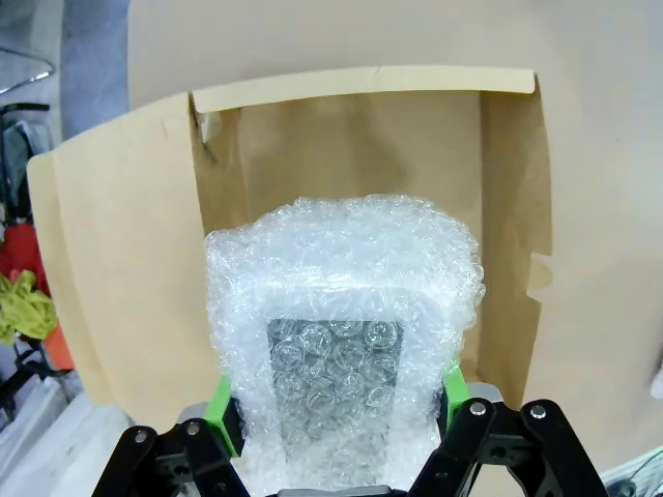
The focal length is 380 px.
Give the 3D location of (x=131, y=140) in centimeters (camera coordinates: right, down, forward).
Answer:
(-11.8, -6.6, 19.0)

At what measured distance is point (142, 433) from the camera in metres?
0.092

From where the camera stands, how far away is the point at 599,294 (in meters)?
0.291

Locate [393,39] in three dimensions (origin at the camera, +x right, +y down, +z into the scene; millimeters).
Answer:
(42, -154, 239)

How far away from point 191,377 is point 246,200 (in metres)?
0.131

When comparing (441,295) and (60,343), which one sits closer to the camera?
(441,295)

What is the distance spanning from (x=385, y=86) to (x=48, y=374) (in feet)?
5.907

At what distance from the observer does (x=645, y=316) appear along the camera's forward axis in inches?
11.76

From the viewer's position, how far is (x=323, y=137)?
25.8cm

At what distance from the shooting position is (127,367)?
250 millimetres

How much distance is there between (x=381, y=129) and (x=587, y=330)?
0.886 ft

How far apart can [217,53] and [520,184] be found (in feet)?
0.758

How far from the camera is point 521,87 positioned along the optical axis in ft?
0.535

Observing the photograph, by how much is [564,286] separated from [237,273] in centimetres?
29.6

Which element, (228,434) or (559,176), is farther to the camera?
(559,176)

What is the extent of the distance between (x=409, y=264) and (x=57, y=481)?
142.4 centimetres

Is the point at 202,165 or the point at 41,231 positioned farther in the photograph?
the point at 41,231

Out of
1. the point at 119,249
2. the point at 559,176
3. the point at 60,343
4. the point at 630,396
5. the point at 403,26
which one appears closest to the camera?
the point at 119,249

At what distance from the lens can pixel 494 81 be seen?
162 millimetres

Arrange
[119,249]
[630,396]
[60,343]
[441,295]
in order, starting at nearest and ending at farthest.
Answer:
1. [441,295]
2. [119,249]
3. [630,396]
4. [60,343]

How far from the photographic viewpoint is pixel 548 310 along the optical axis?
0.969 feet

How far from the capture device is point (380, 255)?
0.104m

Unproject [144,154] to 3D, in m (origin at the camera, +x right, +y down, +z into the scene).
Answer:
(-0.107, -0.056, 0.189)
